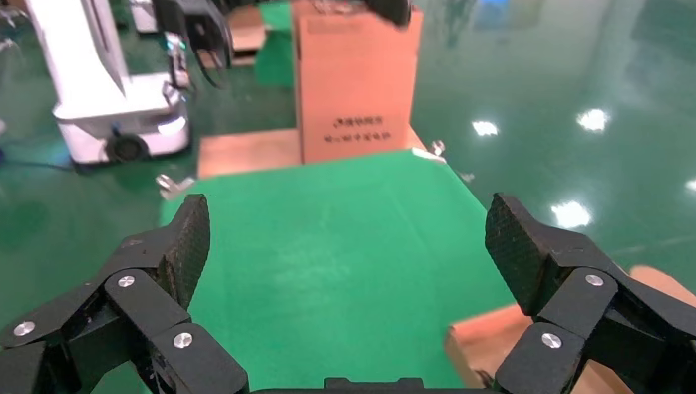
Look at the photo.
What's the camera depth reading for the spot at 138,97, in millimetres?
2030
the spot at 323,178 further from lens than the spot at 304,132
Nope
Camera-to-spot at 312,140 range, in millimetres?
1555
